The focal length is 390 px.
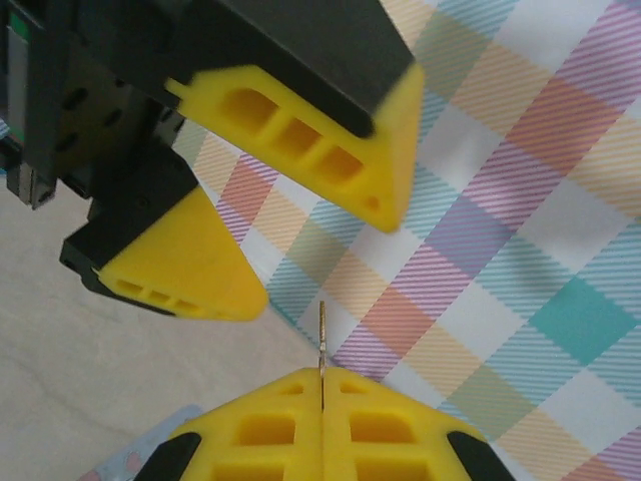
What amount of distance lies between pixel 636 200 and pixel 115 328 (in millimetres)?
655

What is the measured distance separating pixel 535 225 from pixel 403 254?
0.600 ft

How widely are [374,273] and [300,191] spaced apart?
7.20 inches

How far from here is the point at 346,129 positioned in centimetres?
7.7

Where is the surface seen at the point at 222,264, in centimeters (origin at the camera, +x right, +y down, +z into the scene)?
(-3.9, 0.9, 16.6)

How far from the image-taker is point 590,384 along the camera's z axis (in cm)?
51.4

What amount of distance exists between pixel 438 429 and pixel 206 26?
7.6 centimetres

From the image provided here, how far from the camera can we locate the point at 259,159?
8.6cm

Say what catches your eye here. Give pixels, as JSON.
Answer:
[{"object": "key", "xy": [322, 336]}]

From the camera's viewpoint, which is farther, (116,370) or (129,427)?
(116,370)

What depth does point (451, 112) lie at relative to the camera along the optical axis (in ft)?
1.77

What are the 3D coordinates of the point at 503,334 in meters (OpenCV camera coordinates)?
(0.266, 0.131, 0.555)

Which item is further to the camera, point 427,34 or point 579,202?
point 427,34

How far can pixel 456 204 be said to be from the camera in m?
0.56

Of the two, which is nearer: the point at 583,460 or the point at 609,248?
the point at 609,248

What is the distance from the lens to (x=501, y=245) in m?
0.54

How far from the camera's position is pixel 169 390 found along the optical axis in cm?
47.0

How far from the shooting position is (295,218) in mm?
681
